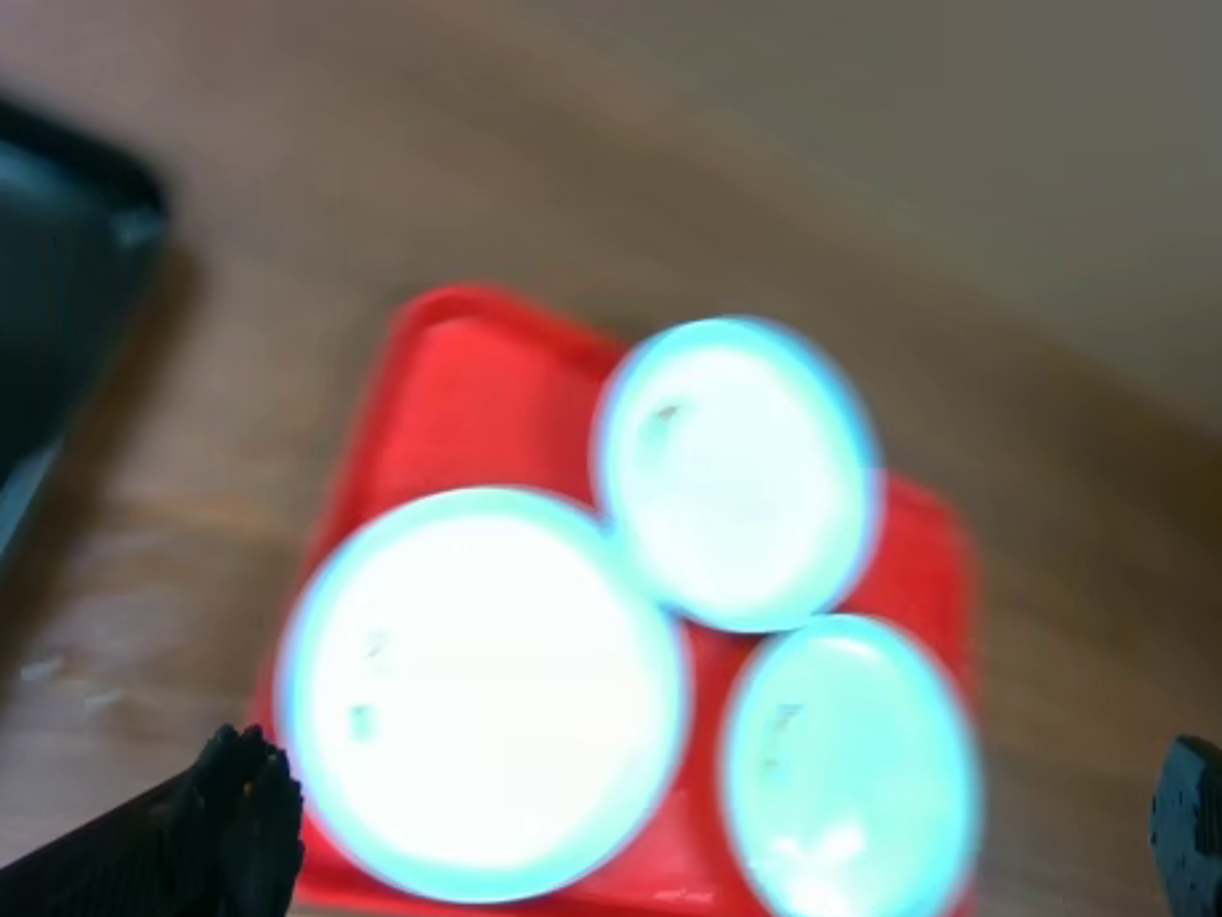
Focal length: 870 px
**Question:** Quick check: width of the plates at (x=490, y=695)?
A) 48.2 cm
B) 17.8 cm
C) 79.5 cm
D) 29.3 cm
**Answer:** B

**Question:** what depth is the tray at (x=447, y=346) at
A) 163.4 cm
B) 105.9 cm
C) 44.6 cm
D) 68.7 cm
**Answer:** C

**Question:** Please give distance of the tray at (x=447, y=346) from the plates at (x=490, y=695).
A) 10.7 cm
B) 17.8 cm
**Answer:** B

